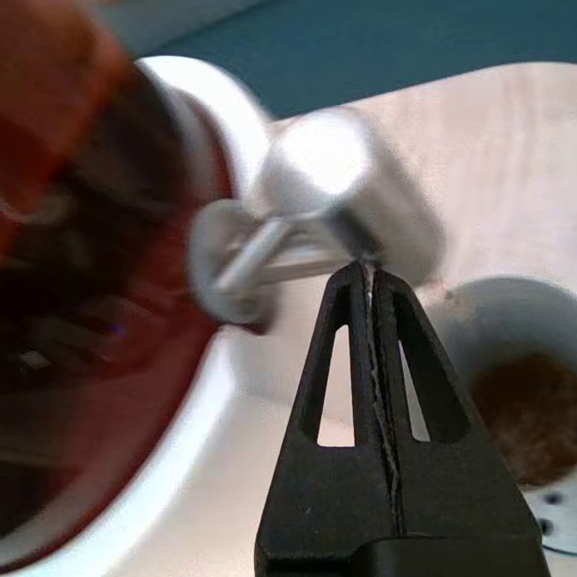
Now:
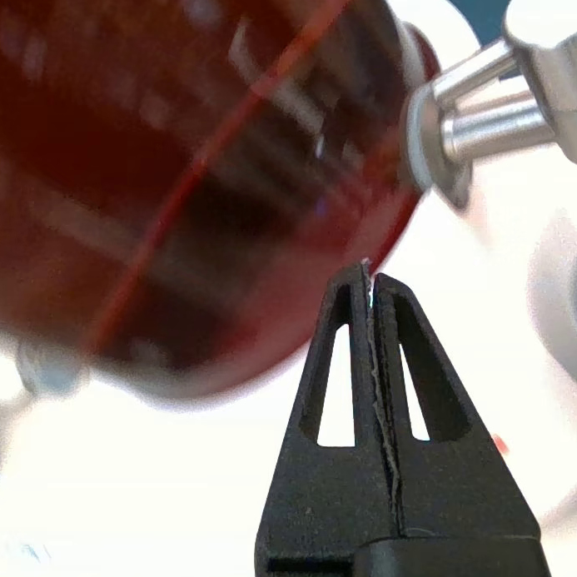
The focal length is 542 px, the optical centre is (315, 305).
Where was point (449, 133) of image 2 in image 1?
[248, 279]
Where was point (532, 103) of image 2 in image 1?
[325, 255]
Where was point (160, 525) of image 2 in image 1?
out of view
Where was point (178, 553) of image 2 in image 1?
out of view
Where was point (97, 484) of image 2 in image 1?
out of view
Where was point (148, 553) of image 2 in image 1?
out of view
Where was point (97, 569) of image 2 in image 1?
out of view
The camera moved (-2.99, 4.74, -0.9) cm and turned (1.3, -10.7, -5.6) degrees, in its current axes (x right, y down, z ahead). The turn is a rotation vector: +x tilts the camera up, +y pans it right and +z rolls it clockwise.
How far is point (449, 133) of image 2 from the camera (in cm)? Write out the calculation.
In image 1: (248, 279)
Lens distortion: small
Corrected for the turn = (248, 279) rotated by (-1.3, 10.7, 5.6) degrees = (352, 290)
Shift in y = 290 - 133 = 157 px
Pixels from centre = 290 - 305 = -15 px
Depth = (focal length × move down - pixels from centre × move ahead) / shift = (542 × 4.74 - (-15) × (-0.9)) / 157 = (2569.08 - 13.5) / 157 = 2555.58 / 157 = 16.3 cm
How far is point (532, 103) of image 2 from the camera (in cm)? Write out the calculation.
In image 1: (325, 255)
Lens distortion: small
Corrected for the turn = (325, 255) rotated by (-1.3, 10.7, 5.6) degrees = (432, 273)
Shift in y = 273 - 103 = 170 px
Pixels from centre = 273 - 305 = -32 px
Depth = (focal length × move down - pixels from centre × move ahead) / shift = (542 × 4.74 - (-32) × (-0.9)) / 170 = (2569.08 - 28.8) / 170 = 2540.28 / 170 = 14.9 cm
